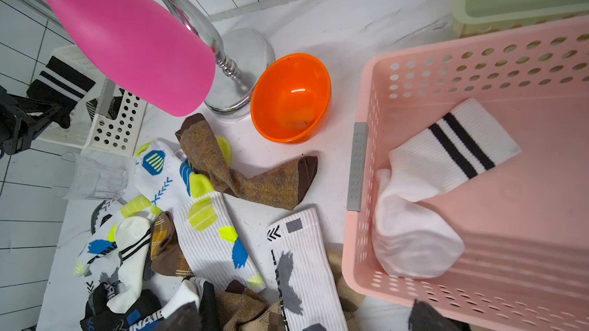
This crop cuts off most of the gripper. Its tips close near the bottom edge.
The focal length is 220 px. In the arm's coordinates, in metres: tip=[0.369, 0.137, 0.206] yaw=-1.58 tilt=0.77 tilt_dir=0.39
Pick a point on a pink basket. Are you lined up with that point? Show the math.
Pink basket: pixel (505, 294)
Spot straight below the gripper: (345, 282)
Offset right in the picture ~ 0.141 m
Offset up in the picture ~ -0.012 m
Picture right, in the arm's axes = (cos(yaw), sin(yaw)) = (cos(-1.58), sin(-1.58)) = (-0.009, -1.000)
Picture up, in the arm's axes = (-sin(yaw), cos(yaw)) = (1.000, -0.009)
Move = offset right * picture right + offset up * picture up = 0.141 * (-0.009, -1.000) + (-0.012) * (1.000, -0.009) = (-0.013, -0.141) m
Goal = tip + move = (0.369, 0.137) + (-0.013, -0.141) = (0.356, -0.004) m
Distance to move = sqrt((-0.013)**2 + (-0.141)**2) = 0.142 m
Lined up (within 0.02 m)? 0.142 >= 0.02, so no
